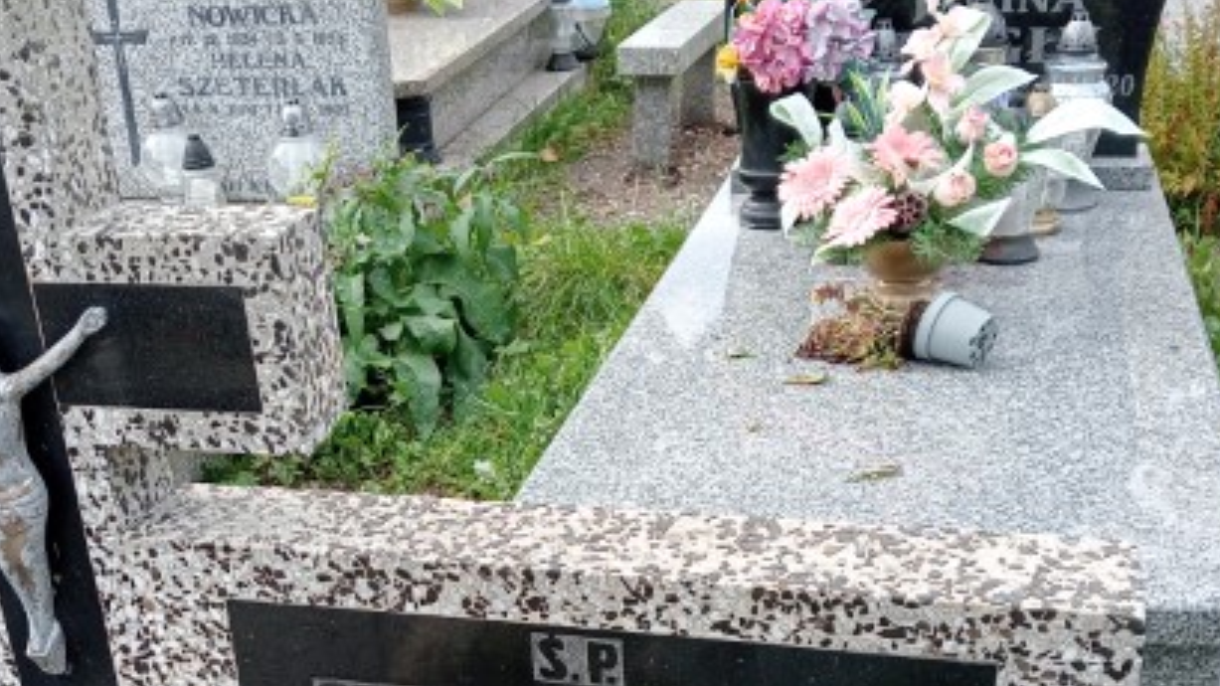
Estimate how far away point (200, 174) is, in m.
3.77
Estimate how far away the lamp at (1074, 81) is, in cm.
292.3
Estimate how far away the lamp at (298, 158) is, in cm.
389.1
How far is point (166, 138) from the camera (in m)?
4.09
